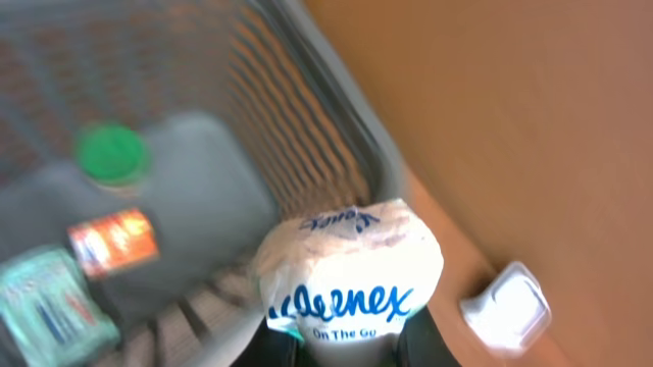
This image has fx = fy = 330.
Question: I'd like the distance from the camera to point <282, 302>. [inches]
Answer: Roughly 3 inches

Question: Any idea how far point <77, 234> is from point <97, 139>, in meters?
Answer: Roughly 0.11 meters

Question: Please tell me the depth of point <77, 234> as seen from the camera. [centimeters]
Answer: Roughly 38 centimeters

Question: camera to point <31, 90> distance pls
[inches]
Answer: Roughly 12 inches

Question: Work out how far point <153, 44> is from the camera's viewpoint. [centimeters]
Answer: Roughly 34 centimeters

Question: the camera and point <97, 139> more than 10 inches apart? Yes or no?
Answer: Yes

